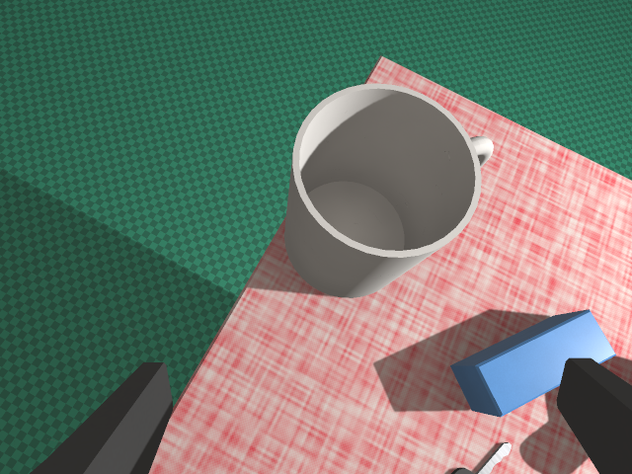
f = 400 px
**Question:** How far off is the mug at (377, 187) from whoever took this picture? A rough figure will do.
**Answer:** About 0.29 metres

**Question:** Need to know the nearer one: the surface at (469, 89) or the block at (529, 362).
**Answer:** The block at (529, 362)

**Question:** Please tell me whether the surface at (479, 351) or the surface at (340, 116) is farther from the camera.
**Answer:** The surface at (479, 351)

